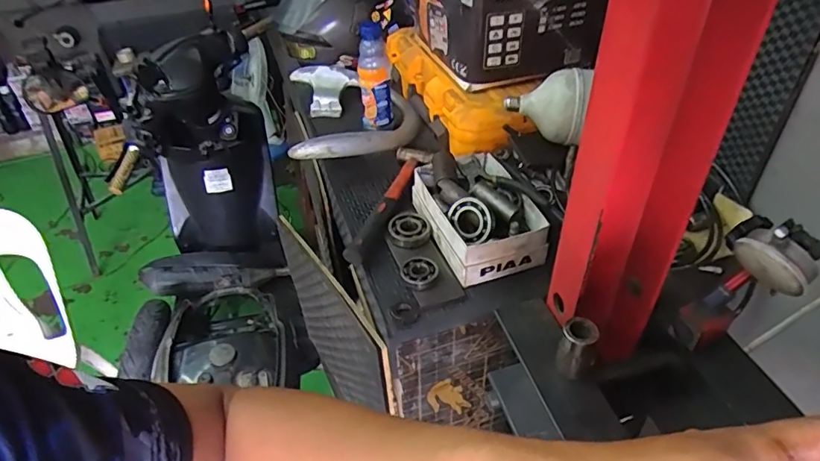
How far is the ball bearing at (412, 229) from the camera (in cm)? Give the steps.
Opposite edges: (386, 229), (431, 229)
Real size ≈ 7.0 cm
Size in the image = 431 − 386 = 45 px
Focal length ≈ 520 px
Distance from the camera = focal length × real size / size in the image = 520 × 7.0 / 45 = 80.9 cm
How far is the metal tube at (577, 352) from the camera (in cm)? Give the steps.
Opposite edges: (585, 318), (570, 379)
Real size ≈ 5.6 cm
Size in the image = √((585 − 570)² + (379 − 318)²) = 63 px
Distance from the camera = focal length × real size / size in the image = 520 × 5.6 / 63 = 46.2 cm
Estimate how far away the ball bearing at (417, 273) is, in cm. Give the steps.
Opposite edges: (400, 273), (439, 273)
Real size ≈ 5.6 cm
Size in the image = 439 − 400 = 39 px
Distance from the camera = focal length × real size / size in the image = 520 × 5.6 / 39 = 74.7 cm
